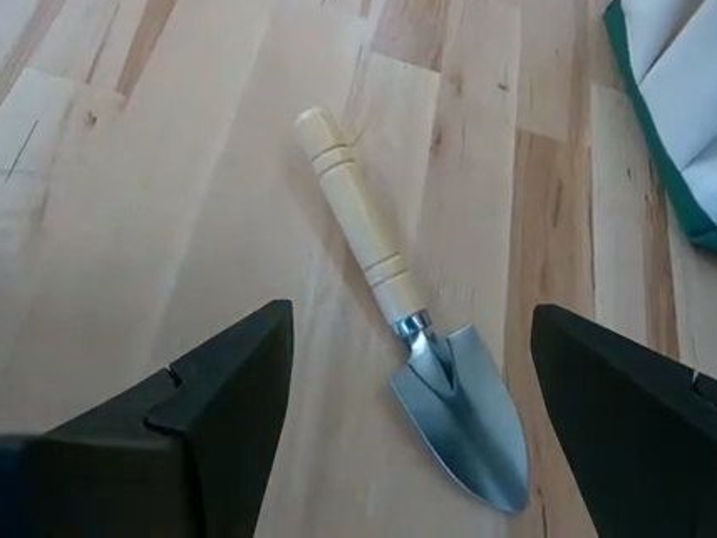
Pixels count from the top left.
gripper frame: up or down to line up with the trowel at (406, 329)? Down.
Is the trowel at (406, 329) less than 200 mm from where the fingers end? Yes.
